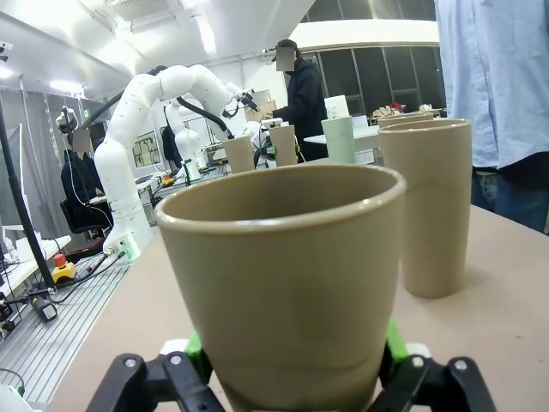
Question: How far off is the surface at (x=467, y=152) from whoever took this picture (centimetres)?
Answer: 21 centimeters.

Question: What depth would a depth sensor at the camera report for the surface at (x=99, y=277) (centimetres)?
Answer: 87 centimeters.

Question: does the surface at (x=95, y=219) sit closer to the lens than the surface at (x=118, y=195) does
Answer: Nope.

